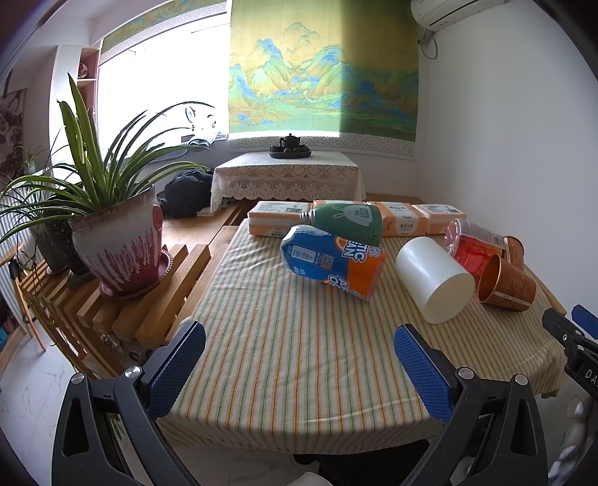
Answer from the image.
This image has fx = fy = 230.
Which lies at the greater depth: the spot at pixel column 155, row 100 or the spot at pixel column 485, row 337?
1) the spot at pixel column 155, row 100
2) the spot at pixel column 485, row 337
1)
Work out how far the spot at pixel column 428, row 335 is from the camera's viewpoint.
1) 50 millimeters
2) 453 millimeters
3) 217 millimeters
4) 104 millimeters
3)
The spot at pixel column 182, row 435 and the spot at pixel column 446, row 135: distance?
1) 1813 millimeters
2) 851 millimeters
1)
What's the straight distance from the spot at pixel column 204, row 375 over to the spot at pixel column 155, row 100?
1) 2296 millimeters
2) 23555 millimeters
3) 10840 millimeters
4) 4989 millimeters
1)
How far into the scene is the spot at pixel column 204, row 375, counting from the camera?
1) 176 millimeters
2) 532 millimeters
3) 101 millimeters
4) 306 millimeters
1)
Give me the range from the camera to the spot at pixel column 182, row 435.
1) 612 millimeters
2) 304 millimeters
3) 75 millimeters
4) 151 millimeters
4)
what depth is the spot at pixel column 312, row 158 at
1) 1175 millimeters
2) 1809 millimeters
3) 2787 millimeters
1)
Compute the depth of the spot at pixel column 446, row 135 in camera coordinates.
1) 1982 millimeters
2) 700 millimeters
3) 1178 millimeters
3)
